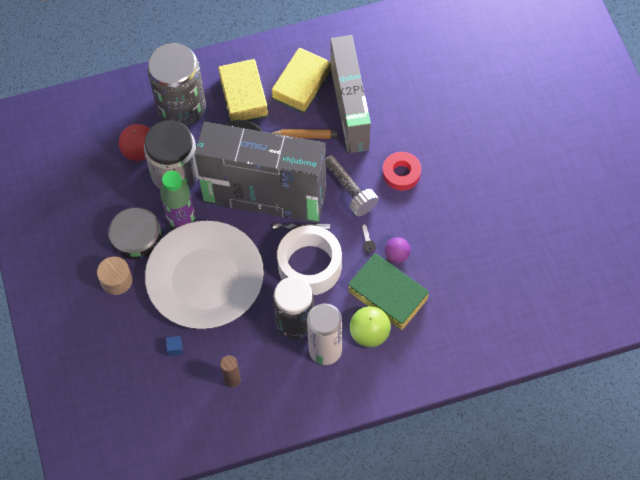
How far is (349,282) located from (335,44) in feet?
1.402

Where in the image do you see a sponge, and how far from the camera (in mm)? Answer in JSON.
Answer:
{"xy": [388, 290], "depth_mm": 2070}

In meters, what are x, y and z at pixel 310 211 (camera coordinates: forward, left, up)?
(2.123, 0.016, 0.047)

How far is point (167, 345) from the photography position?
2.042 meters

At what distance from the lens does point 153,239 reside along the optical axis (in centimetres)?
211.2

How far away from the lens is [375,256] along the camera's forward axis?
6.879 feet

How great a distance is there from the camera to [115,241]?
6.924 feet

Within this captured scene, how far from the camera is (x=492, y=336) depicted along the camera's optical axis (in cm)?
206.5

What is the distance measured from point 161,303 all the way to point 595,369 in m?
1.289

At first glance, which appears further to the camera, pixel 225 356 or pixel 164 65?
pixel 164 65

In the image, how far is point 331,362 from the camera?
2.038 metres

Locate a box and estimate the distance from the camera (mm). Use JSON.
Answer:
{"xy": [261, 172], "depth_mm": 2036}

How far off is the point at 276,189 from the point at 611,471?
1.233m

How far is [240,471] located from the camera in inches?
113.60

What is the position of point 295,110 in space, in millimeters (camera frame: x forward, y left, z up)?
(2257, 43, 229)

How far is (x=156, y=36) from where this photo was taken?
3407 mm

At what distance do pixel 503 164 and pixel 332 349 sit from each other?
1.554 feet

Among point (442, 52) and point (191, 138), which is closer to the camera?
point (191, 138)

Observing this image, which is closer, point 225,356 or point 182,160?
point 225,356
